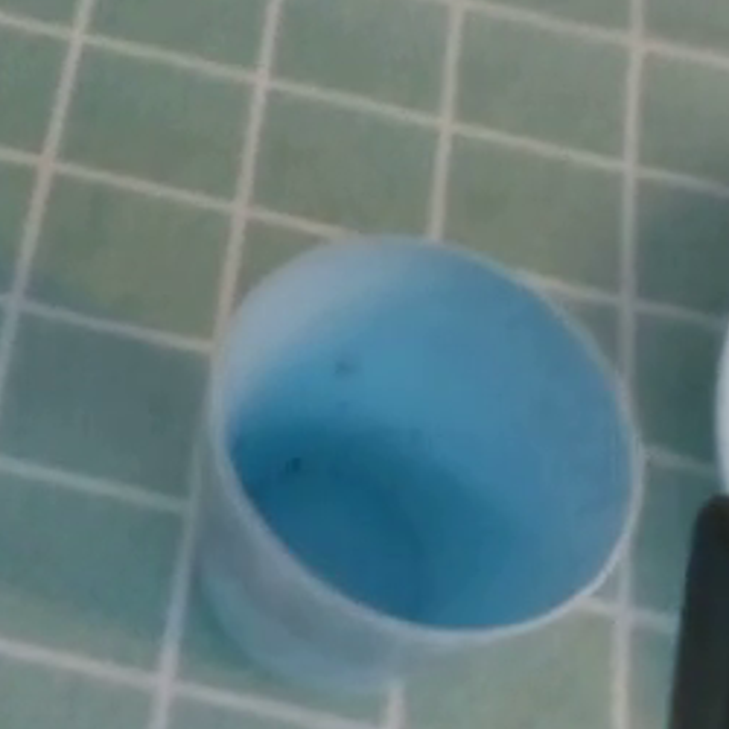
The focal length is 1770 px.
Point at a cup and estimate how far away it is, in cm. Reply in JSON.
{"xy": [424, 456], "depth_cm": 38.3}
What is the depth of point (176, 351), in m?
0.416
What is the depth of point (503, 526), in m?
0.359
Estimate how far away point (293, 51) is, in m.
0.469
